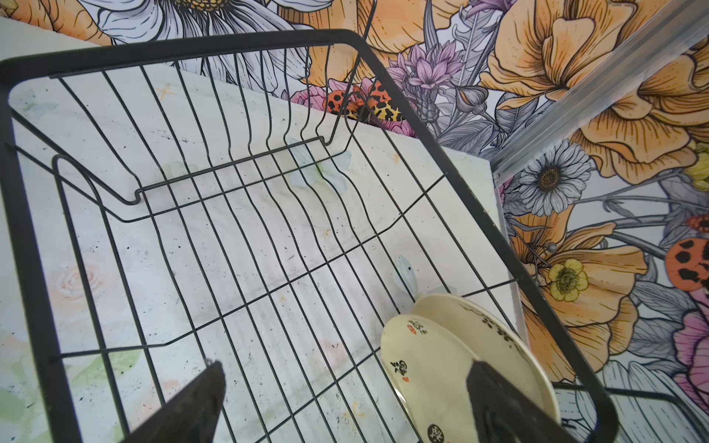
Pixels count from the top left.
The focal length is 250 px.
What's the range from the camera to the point at 541,239?
A: 438 mm B: 1846 mm C: 1143 mm D: 707 mm
A: 438 mm
Give the depth of the point at 276,423 relative to the camera.
A: 576 mm B: 262 mm
B: 262 mm
Under 400 mm from the camera, the point at 218,281?
A: Yes B: No
A: Yes
How far from the camera would you say the point at 306,430 is?
A: 947 mm B: 267 mm C: 502 mm
B: 267 mm
Distance of the point at 250,189 from the lens?
A: 738 mm B: 1594 mm C: 158 mm D: 342 mm
D: 342 mm
Kindly provide the distance between the point at 379,276 and the point at 306,430.
A: 130 mm B: 262 mm C: 91 mm D: 184 mm
D: 184 mm
How far into the scene is the point at 379,276, counting from the camera?
A: 647 mm B: 344 mm
B: 344 mm
